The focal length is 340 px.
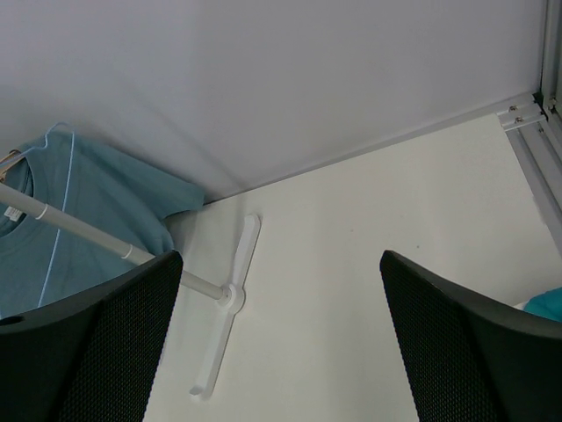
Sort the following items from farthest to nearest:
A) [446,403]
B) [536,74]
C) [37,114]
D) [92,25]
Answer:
[37,114]
[536,74]
[92,25]
[446,403]

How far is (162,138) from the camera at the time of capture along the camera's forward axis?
2.361 feet

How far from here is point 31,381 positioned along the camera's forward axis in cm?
6.4

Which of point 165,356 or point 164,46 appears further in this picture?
point 165,356

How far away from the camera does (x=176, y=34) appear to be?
1.746 feet

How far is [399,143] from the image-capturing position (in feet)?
2.235

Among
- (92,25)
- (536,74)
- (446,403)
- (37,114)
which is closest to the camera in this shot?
(446,403)

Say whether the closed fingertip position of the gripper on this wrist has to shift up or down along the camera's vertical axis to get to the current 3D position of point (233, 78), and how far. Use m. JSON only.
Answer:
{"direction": "up", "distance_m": 0.251}

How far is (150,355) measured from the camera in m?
0.117

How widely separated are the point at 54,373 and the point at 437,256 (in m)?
0.547

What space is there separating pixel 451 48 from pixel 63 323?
63.6 centimetres

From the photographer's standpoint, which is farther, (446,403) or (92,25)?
(92,25)

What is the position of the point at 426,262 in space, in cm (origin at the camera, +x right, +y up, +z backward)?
(22.2, -7.7, -53.9)

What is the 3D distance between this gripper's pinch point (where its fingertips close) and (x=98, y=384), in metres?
0.083

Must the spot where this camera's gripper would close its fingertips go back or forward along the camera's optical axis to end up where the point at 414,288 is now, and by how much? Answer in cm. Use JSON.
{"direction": "back", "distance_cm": 3.8}

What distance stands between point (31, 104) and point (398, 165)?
711 millimetres

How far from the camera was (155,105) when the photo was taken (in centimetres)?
64.9

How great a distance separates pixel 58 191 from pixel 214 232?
33.3cm

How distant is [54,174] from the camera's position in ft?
1.990

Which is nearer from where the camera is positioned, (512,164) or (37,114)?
(512,164)

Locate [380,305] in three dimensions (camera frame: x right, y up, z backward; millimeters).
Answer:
(151, -145, -541)

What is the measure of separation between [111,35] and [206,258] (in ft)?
1.551

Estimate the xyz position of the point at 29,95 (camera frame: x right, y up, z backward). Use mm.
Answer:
(-476, 219, -632)

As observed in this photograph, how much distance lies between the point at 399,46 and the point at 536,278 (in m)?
0.395

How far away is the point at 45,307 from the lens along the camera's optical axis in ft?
0.268

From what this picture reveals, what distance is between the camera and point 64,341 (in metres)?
0.072

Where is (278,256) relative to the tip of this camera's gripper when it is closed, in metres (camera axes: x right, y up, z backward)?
(-0.011, -0.069, -0.544)
